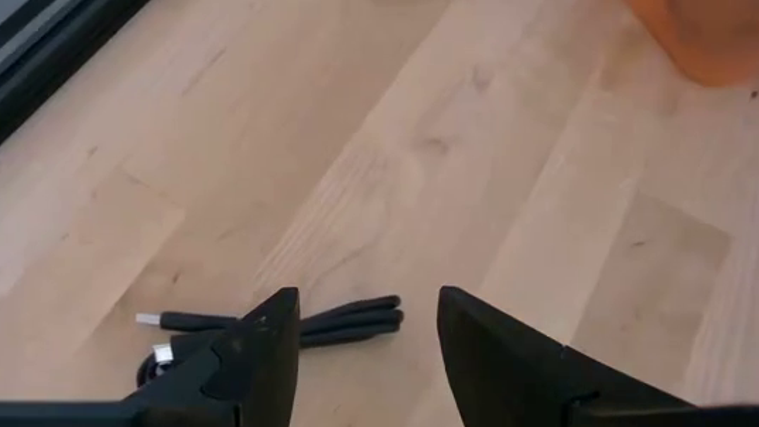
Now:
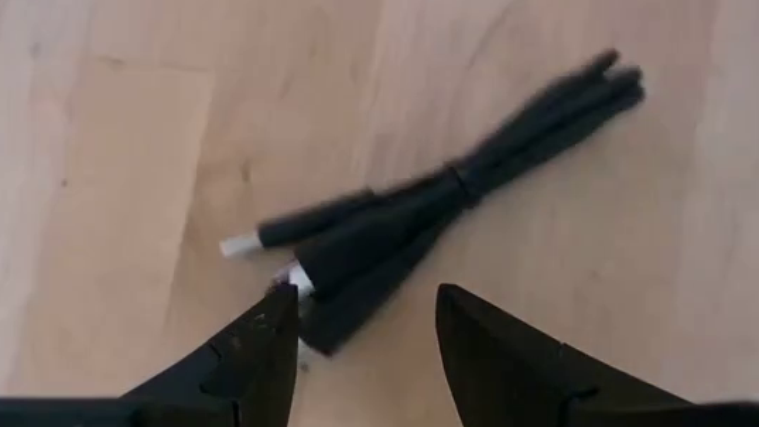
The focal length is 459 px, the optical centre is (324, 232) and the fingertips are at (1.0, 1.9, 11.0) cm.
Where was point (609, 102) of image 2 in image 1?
[384, 323]
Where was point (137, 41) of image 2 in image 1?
[155, 170]
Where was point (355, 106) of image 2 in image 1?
[254, 267]
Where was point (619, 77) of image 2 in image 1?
[391, 314]
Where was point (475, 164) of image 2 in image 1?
[300, 330]
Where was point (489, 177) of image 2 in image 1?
[302, 339]
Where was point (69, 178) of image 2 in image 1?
[70, 235]
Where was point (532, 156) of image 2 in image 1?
[334, 336]
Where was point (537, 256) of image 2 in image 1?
[320, 401]
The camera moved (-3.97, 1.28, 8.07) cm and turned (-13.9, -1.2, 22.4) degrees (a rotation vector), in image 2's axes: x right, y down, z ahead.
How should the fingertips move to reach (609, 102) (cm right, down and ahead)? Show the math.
Match in image 1: (384, 323)
Lens distortion: small
With the camera's turn undone = (384, 323) rotated by (13.9, 1.2, -22.4) degrees = (401, 182)
Disparity in x = 401 - 609 = -208 px
Pixels from centre = 401 - 324 = 77 px
Depth = (focal length × move right - pixels from centre × move ahead) / disparity = (459 × (-3.97) - 77 × 8.07) / (-208) = (-1822.23 - 621.39) / (-208) = -2443.62 / (-208) = 11.7 cm
Right of the camera ≈ 7.4 cm
Down from the camera ≈ -3.4 cm
Offset = (right, down, depth) - fingertips = (7.4, -3.4, 11.7) - (1.0, 1.9, 11.0) = (6.4, -5.3, 0.7) cm
If I closed now, would that point be between the fingertips? no
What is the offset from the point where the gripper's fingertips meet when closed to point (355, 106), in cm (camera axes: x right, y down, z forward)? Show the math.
Match in image 1: (254, 267)
Lens distortion: small
With the camera's turn undone = (254, 267) rotated by (13.9, 1.2, -22.4) degrees = (260, 180)
Disparity in x = 260 - 355 = -95 px
Pixels from centre = 260 - 324 = -64 px
Depth = (focal length × move right - pixels from centre × move ahead) / disparity = (459 × (-3.97) - (-64) × 8.07) / (-95) = (-1822.23 - (-516.48)) / (-95) = -1305.75 / (-95) = 13.7 cm
Right of the camera = (x - centre x) × depth / focal length = (355 - 324) × 13.7 / 459 = 0.9 cm
Down from the camera = (y - centre y) × depth / focal length = (106 - 232) × 13.7 / 459 = -3.8 cm
Offset = (right, down, depth) - fingertips = (0.9, -3.8, 13.7) - (1.0, 1.9, 11.0) = (-0.1, -5.7, 2.7) cm
If I closed now, would that point be between the fingertips? no
